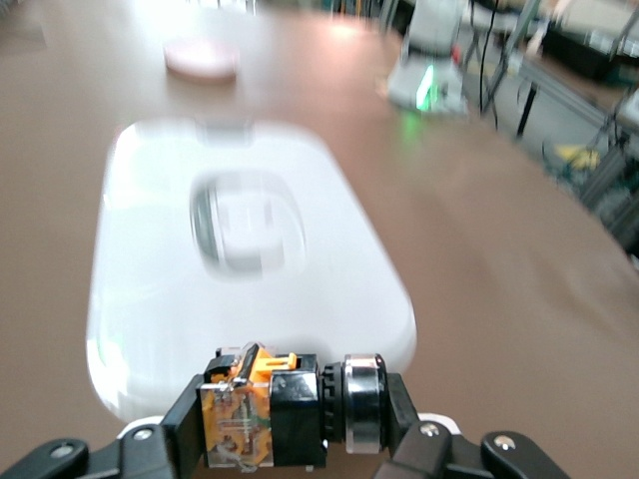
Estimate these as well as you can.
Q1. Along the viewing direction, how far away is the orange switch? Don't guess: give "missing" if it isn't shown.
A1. around 5.2 inches

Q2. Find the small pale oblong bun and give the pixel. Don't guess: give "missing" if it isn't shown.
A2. missing

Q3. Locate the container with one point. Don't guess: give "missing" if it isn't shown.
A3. (241, 278)

